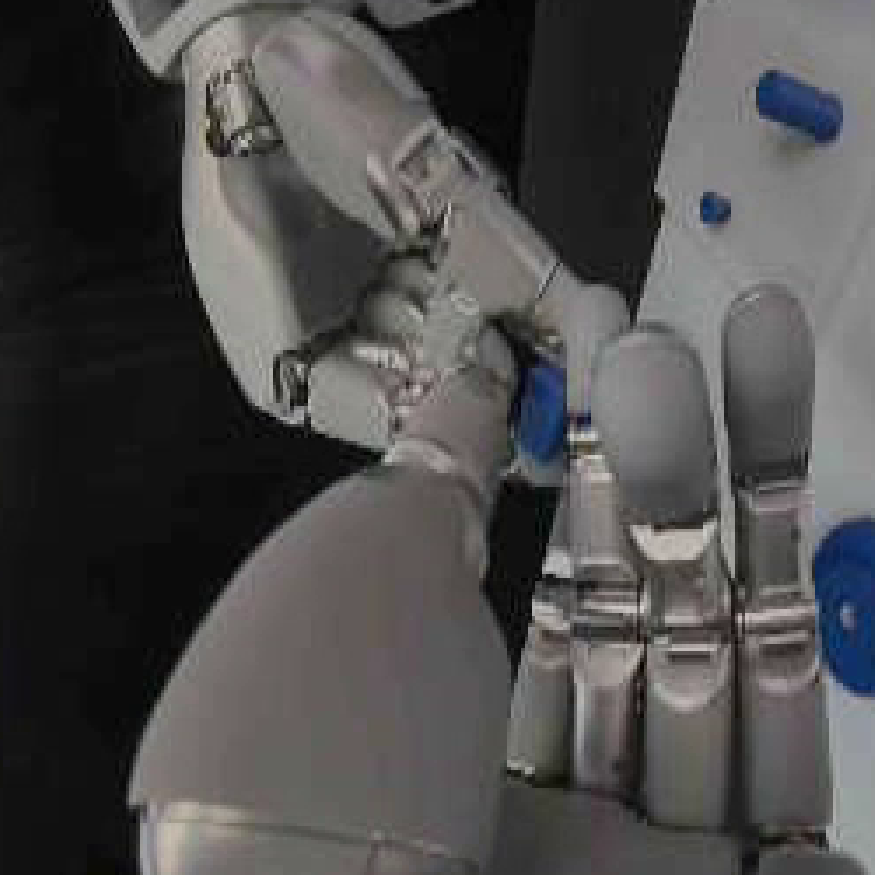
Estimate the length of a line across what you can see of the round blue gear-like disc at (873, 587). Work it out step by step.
Physical span ≈ 5.7 cm
Endpoints: (873, 519), (873, 694)
Apparent span = 694 - 519 = 175 px
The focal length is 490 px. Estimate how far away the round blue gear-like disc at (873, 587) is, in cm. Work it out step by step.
Depth = focal length * physical span / apparent span = 490 * 5.7 / 175 = 16.0 cm
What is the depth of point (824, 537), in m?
0.190
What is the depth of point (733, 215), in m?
0.213
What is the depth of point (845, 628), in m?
0.169
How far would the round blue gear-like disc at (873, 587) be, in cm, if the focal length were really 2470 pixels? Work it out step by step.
Depth = focal length * physical span / apparent span = 2470 * 5.7 / 175 = 80.5 cm
